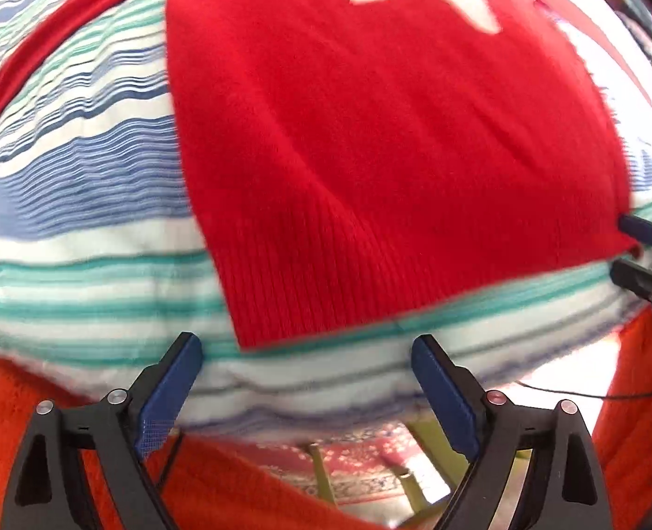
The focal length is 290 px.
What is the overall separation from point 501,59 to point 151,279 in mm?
257

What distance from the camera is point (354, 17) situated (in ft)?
0.419

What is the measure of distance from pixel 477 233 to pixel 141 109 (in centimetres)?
18.7

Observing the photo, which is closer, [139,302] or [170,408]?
[170,408]

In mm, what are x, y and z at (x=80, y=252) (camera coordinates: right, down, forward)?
(-122, -6, 105)

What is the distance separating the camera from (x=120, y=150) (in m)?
0.114

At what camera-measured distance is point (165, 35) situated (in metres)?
0.118

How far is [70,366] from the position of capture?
96 millimetres

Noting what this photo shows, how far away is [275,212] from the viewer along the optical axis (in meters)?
0.113

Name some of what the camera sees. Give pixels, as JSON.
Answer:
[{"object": "patterned red rug", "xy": [355, 468]}]

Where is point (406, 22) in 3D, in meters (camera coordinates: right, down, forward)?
(0.056, -0.156, 0.131)

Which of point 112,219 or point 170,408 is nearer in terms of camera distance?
point 170,408

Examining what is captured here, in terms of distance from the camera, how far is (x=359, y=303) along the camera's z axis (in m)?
0.113

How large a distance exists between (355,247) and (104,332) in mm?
121

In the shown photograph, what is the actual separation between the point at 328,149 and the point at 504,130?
10.5 cm

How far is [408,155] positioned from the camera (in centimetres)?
12.3

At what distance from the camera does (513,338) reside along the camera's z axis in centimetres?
12.6
